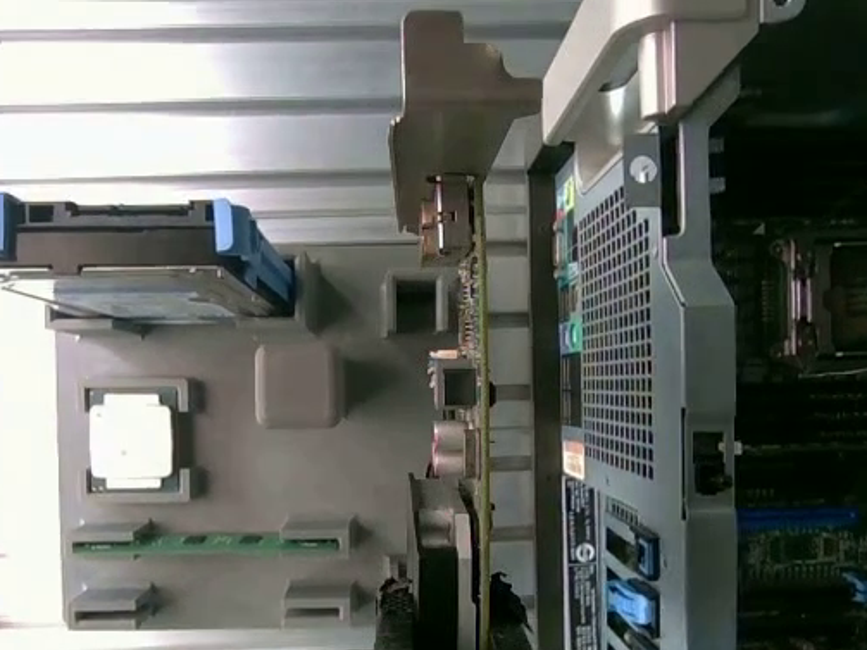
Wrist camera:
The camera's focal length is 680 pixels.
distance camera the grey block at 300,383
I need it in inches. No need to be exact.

9 inches

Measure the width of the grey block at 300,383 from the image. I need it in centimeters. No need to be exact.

3 centimeters

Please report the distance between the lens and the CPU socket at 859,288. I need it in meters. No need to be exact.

0.36 meters

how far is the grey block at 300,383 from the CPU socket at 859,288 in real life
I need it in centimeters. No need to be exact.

31 centimeters

